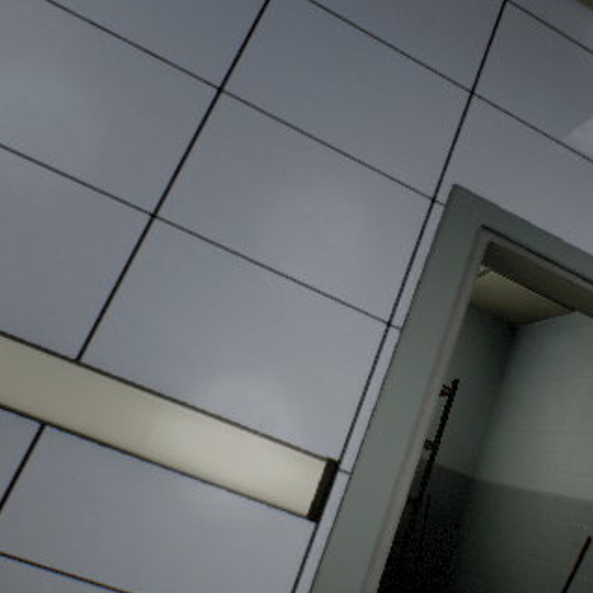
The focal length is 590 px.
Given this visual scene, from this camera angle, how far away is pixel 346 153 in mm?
2045

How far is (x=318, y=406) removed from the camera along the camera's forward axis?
1860 millimetres

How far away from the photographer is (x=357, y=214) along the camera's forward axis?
2.01 metres

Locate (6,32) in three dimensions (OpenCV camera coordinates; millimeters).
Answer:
(-850, -790, 1882)

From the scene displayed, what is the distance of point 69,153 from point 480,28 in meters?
1.59

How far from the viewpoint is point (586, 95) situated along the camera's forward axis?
2327mm

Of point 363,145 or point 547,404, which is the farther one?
point 547,404

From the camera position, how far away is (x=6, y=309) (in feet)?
5.70

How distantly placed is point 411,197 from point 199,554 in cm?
131

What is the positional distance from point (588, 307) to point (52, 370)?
192cm

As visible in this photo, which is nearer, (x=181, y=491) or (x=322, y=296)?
(x=181, y=491)

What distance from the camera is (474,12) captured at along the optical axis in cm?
228

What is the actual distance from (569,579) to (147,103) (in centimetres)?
398

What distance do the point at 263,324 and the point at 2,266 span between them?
2.41ft

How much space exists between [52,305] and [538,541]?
13.9 ft

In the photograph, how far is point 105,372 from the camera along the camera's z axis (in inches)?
66.9

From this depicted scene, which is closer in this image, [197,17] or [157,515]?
[157,515]

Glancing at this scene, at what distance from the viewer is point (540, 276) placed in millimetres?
2191

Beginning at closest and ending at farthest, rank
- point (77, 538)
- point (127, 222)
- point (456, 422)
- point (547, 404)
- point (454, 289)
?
point (77, 538)
point (127, 222)
point (454, 289)
point (547, 404)
point (456, 422)

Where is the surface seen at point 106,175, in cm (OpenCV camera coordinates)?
(-55, -36, 186)

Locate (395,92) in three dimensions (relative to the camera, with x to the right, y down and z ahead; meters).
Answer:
(0.37, -0.75, 2.13)

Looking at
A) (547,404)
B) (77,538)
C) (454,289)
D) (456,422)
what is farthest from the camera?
(456,422)

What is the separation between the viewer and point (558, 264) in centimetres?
211
